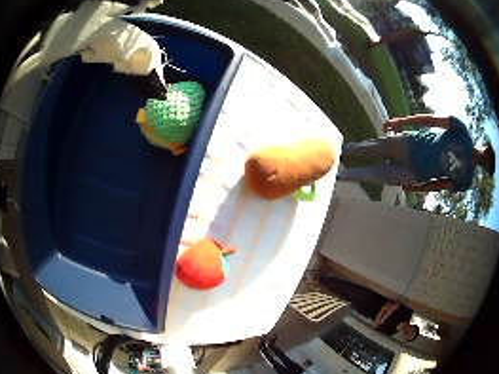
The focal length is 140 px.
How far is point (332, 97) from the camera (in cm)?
156.9
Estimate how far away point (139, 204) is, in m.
0.184
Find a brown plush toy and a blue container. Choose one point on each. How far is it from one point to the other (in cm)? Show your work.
Brown plush toy: at (277, 169), depth ≈ 19.8 cm
Blue container: at (131, 209), depth ≈ 17.9 cm
Offset in the image plane ≈ 22.5 cm
Depth offset = 19.8 - 17.9 = 1.9 cm
Total distance = √(offset in the image plane² + depth offset²) = √(22.5² + 1.9²) = 22.6 cm
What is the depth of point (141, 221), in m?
0.186
